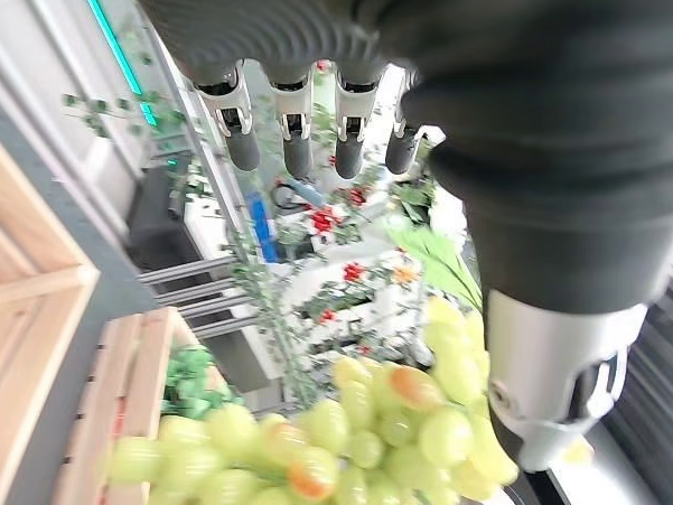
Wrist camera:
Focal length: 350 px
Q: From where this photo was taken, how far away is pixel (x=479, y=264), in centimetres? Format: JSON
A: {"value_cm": 7.9}
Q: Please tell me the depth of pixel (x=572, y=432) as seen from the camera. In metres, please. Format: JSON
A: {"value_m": 0.091}
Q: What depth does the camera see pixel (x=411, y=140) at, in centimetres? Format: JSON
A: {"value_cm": 18.1}
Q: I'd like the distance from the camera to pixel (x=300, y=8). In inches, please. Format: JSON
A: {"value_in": 2.6}
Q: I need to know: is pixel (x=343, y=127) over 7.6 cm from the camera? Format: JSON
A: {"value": true}
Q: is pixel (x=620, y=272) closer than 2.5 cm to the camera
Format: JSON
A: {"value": false}
